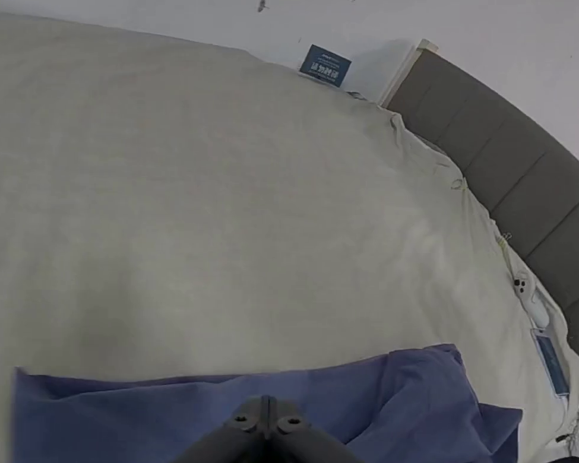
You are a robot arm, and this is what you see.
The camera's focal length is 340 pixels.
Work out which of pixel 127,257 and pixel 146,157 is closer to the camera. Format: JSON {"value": "pixel 127,257"}
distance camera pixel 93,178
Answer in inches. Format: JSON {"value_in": 12.7}
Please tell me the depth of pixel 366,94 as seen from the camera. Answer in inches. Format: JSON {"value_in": 50.7}
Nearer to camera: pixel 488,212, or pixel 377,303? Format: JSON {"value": "pixel 377,303"}
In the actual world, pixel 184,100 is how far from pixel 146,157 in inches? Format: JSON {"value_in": 8.2}
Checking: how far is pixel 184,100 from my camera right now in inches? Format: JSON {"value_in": 21.4}
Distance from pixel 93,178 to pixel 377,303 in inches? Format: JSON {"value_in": 14.3}
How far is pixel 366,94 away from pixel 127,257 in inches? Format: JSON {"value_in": 49.4}
